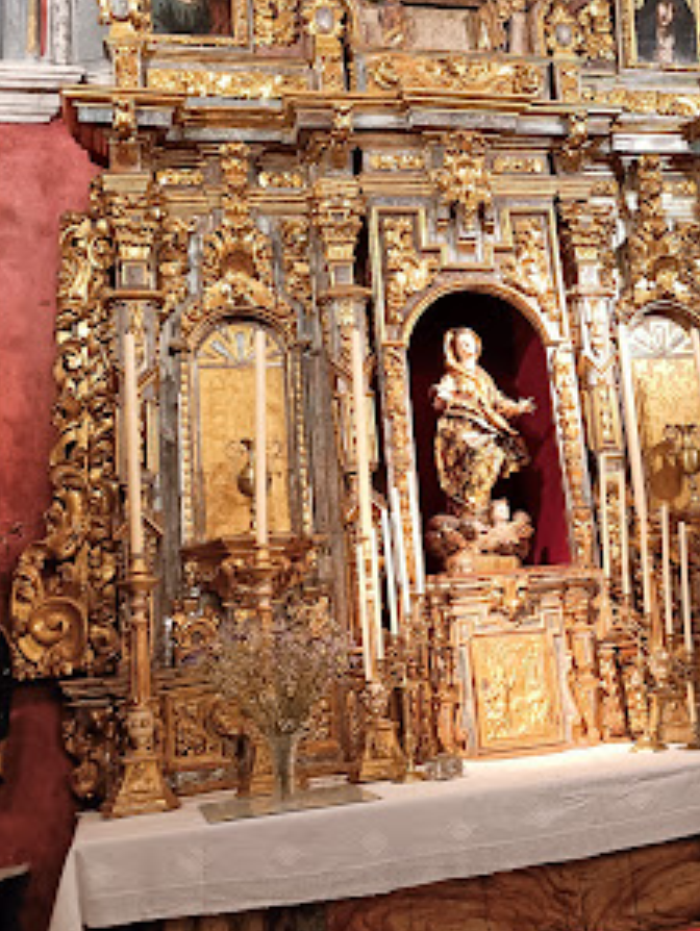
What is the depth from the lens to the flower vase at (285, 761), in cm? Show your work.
Opposite edges: (283, 733), (283, 801)
Real size parallel to the image plane ≈ 28.3 cm
Apparent size = 801 - 733 = 68 px
Focal length ≈ 1290 px
Depth = focal length × real size / apparent size = 1290 × 28.3 / 68 = 536.9 cm
